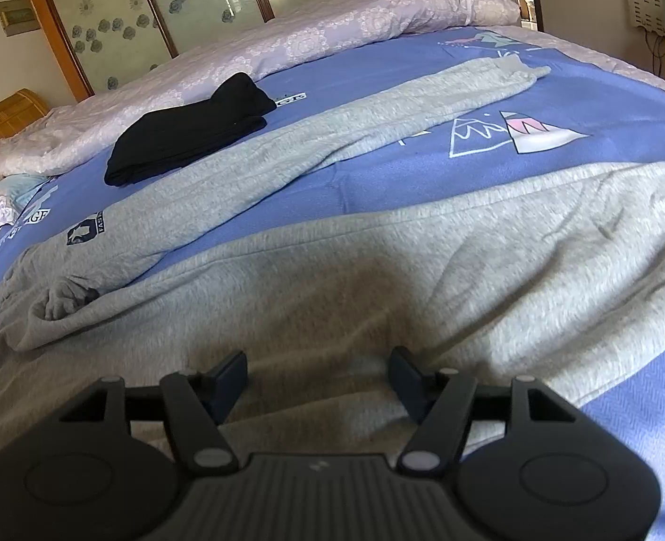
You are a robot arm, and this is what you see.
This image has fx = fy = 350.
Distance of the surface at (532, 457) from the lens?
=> 2.1 inches
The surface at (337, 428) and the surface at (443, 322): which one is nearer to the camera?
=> The surface at (337, 428)
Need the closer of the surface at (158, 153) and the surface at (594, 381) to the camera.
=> The surface at (594, 381)
